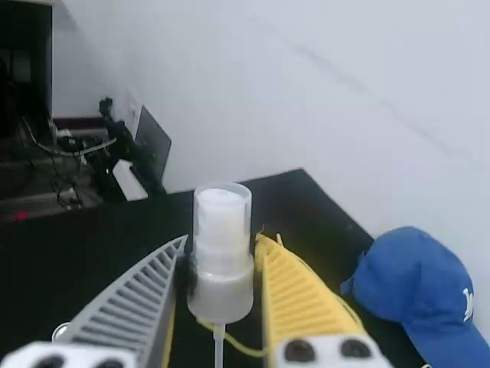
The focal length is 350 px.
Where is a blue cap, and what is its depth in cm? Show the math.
Position in the image: (410, 281)
Edges: (407, 334), (463, 265)
Span in pixels = √((463 - 407)² + (334 - 265)²) = 89 px
Actual span ≈ 13.1 cm
Distance from the camera = focal length · actual span / span in pixels = 350 · 13.1 / 89 = 51.5 cm
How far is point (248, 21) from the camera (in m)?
0.932
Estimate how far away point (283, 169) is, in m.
0.899
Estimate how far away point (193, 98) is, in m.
1.212
